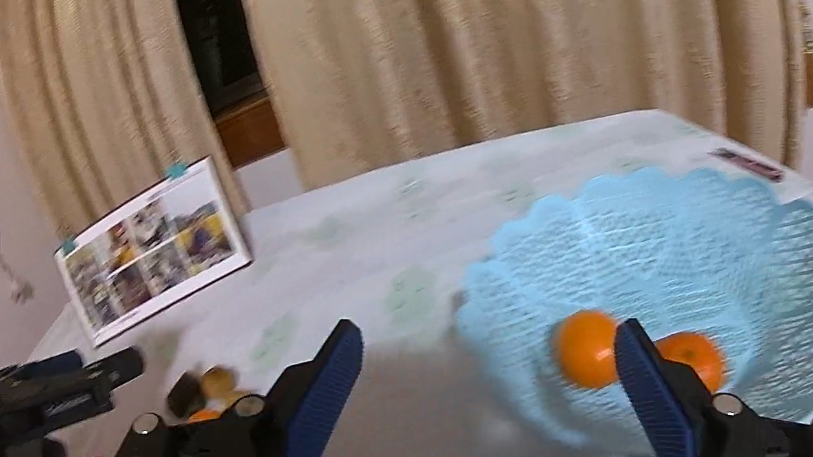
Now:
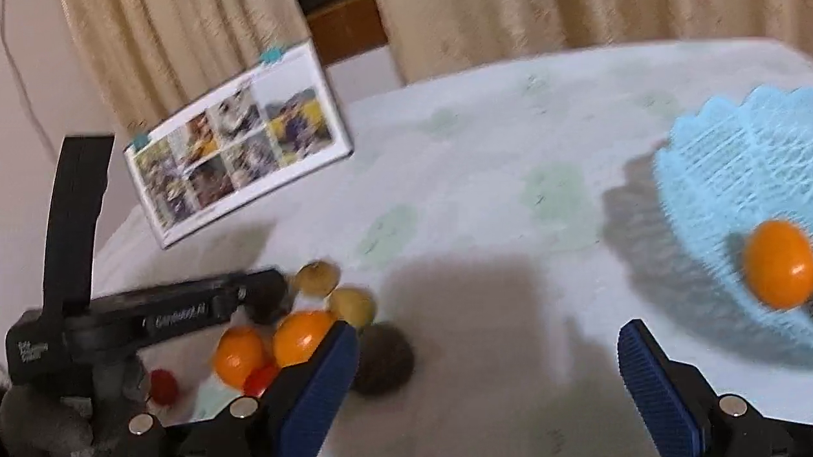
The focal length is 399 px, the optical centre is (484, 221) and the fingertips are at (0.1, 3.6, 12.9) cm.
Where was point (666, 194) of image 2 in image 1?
[482, 301]
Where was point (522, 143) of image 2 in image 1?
[391, 249]
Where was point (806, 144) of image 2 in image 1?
[648, 223]
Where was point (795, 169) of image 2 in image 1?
[636, 248]
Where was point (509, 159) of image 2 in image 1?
[379, 265]
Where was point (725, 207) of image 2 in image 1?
[555, 300]
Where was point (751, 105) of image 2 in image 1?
[586, 196]
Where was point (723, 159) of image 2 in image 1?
[556, 254]
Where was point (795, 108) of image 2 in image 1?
[634, 190]
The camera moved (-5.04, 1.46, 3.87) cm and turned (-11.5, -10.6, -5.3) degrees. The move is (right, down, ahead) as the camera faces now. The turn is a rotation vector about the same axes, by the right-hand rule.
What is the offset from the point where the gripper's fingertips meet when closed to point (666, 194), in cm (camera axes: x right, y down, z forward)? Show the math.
Match in image 1: (482, 301)
Lens distortion: too large to triangulate
Depth by eye ≈ 16.2 cm
Right of the camera ≈ 8.0 cm
Down from the camera ≈ -1.2 cm
Offset = (right, down, depth) - fingertips = (8.0, -1.2, 16.2) - (0.1, 3.6, 12.9) = (7.9, -4.8, 3.3) cm
Would the fingertips close on that exact spot? no
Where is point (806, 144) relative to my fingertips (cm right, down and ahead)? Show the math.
Match in image 1: (648, 223)
Lens distortion: too large to triangulate
Depth by eye ≈ 19.7 cm
Right of the camera ≈ 21.4 cm
Down from the camera ≈ -5.2 cm
Offset = (right, down, depth) - fingertips = (21.4, -5.2, 19.7) - (0.1, 3.6, 12.9) = (21.3, -8.8, 6.8) cm
Would the fingertips close on that exact spot? no
